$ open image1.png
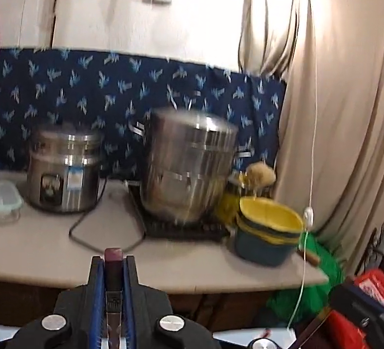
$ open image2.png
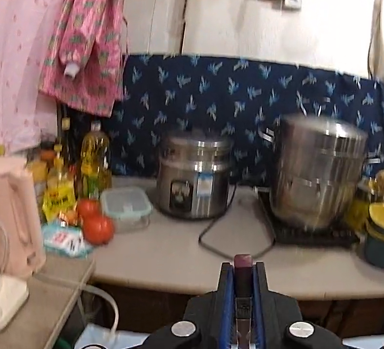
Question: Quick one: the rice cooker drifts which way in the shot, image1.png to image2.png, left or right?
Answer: right

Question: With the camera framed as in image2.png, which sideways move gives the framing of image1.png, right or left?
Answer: right

